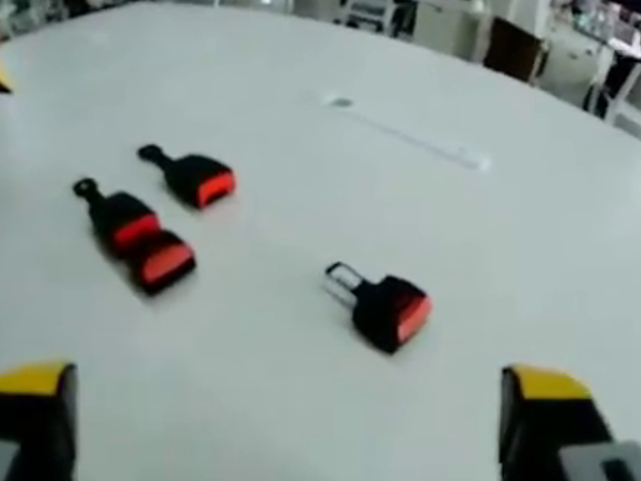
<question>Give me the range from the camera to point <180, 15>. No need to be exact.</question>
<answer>~122 centimeters</answer>
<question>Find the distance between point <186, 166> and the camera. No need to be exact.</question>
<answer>~37 centimeters</answer>
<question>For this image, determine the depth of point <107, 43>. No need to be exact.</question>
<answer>~88 centimeters</answer>
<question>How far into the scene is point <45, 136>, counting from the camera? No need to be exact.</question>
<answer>~46 centimeters</answer>
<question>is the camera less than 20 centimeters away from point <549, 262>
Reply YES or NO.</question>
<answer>NO</answer>
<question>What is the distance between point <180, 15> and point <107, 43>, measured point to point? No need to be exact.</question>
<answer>~47 centimeters</answer>
